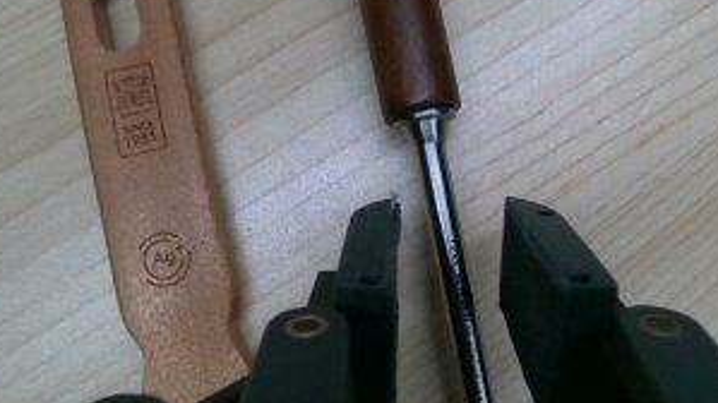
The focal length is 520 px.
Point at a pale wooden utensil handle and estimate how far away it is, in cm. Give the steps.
Location: (140, 111)
Opposite edges: (94, 178), (202, 157)
Span in pixels = √((202 − 94)² + (178 − 157)²) = 110 px
Physical span ≈ 2.4 cm
Depth = focal length × physical span ÷ span in pixels = 520 × 2.4 ÷ 110 = 11.3 cm
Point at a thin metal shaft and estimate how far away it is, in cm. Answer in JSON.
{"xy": [426, 123], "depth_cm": 10.0}
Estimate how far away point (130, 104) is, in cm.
11.5
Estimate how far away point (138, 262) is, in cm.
11.3
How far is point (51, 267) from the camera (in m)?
0.120
